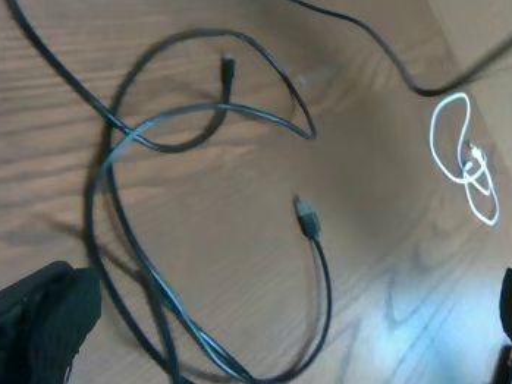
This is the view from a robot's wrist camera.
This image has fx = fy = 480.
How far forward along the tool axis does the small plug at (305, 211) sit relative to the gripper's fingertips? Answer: It's 271 mm.
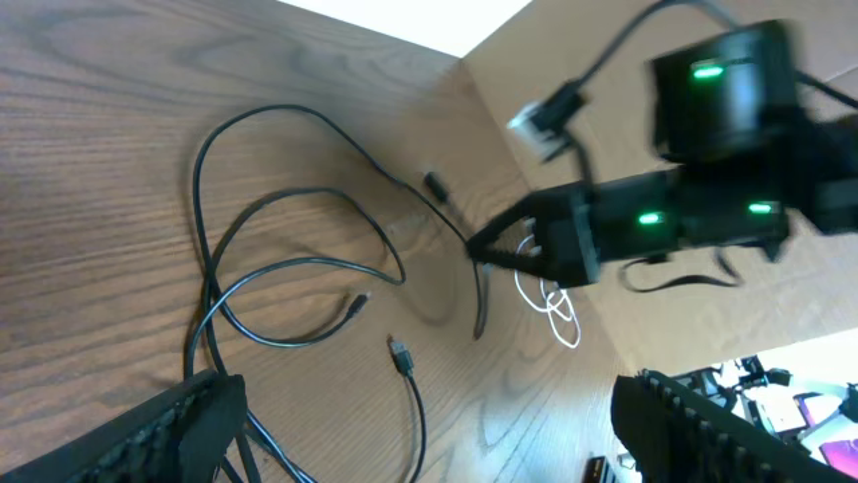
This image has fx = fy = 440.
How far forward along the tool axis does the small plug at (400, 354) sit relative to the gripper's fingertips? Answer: It's 255 mm.
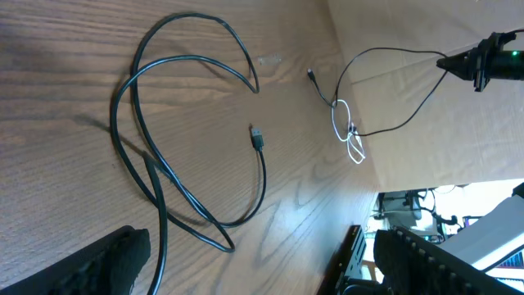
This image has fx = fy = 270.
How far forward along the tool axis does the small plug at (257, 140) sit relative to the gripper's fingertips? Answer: It's 293 mm.
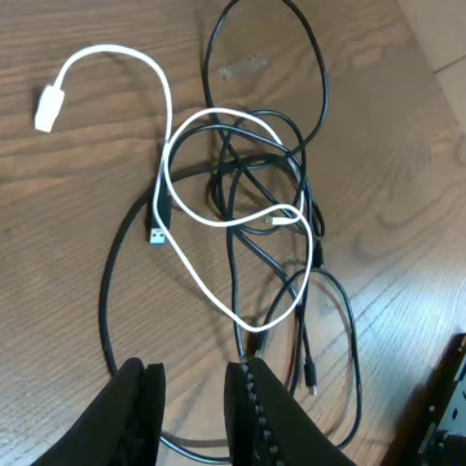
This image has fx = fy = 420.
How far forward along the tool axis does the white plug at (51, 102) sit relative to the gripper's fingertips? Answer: It's 244 mm.
